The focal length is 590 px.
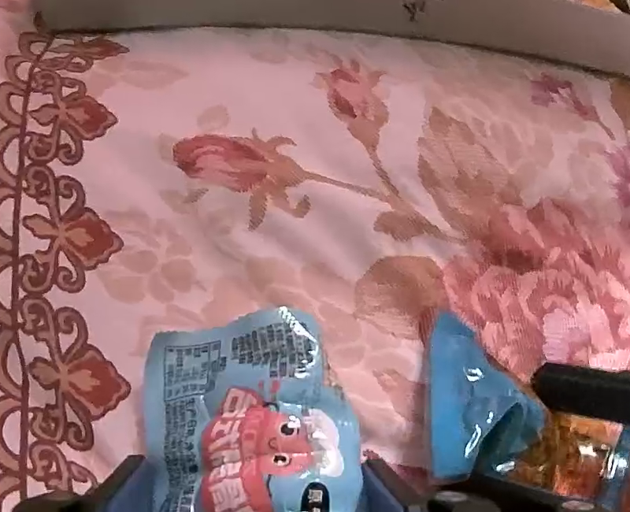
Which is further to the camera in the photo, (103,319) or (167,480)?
(103,319)

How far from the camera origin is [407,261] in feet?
0.694

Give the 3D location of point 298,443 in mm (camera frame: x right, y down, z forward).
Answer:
(-4, 46, 138)

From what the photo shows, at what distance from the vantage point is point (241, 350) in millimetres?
160

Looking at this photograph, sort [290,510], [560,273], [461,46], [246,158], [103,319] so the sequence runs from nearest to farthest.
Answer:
[290,510] < [103,319] < [246,158] < [560,273] < [461,46]

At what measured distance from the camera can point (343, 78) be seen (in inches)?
9.17

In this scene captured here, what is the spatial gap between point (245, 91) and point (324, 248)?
2.80 inches

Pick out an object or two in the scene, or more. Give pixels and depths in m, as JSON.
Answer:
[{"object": "red cartoon", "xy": [251, 470], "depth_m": 0.133}, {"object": "shallow grey box", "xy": [369, 1], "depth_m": 0.238}, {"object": "pink floral bedspread", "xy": [330, 179], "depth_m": 0.214}]

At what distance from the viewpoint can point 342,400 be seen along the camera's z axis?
0.495ft

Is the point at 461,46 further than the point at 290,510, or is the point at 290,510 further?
the point at 461,46

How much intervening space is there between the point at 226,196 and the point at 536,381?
0.126 m

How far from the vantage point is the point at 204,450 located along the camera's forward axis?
14.0 centimetres

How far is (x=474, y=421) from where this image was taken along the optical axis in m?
0.161

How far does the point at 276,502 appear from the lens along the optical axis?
126 mm

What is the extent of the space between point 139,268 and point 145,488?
8.1 cm

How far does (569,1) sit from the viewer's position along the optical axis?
0.771ft

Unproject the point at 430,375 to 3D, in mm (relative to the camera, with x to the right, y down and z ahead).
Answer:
(37, 37, 181)

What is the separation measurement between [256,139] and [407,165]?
58 millimetres
